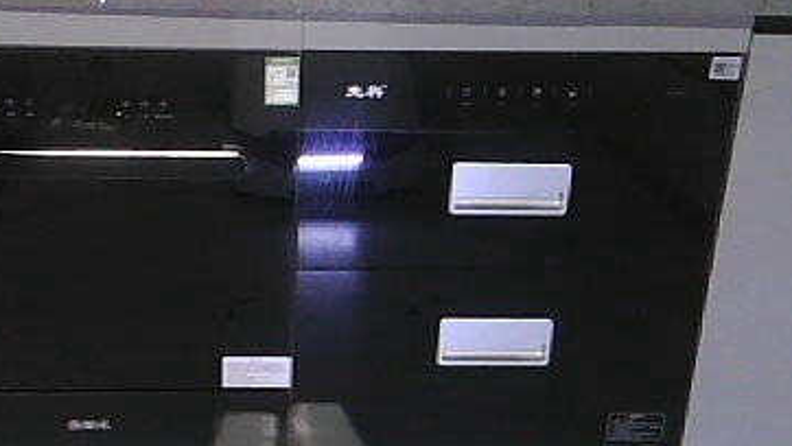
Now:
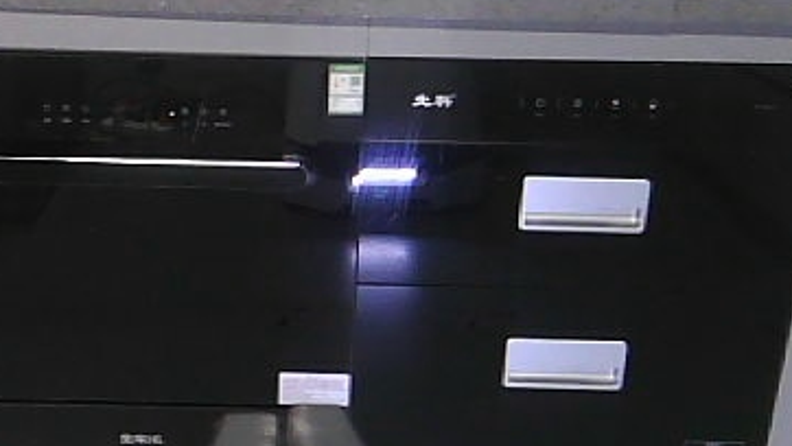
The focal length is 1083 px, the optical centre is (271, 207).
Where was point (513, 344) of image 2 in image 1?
[446, 323]
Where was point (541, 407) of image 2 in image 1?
[474, 384]
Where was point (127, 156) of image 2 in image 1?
[72, 148]
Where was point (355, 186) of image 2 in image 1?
[298, 174]
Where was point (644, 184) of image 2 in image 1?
[566, 168]
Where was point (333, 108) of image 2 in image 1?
[270, 99]
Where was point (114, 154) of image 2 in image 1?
[60, 146]
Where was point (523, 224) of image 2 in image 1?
[454, 208]
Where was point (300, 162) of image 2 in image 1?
[240, 152]
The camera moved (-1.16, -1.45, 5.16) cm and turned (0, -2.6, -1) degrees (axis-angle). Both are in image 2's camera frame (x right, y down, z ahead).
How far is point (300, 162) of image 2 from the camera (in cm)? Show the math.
In image 1: (240, 152)
Lens distortion: small
Without the rotation = (240, 152) rotated by (0, 2.6, 1) degrees = (290, 152)
Disparity in x = 290 - 300 = -10 px
Pixels from centre = 290 - 271 = 19 px
Depth = (focal length * move right - pixels from centre * move ahead) / disparity = (1083 * (-1.16) - 19 * 5.16) / (-10) = (-1256.28 - 98.04) / (-10) = -1354.32 / (-10) = 135.4 cm
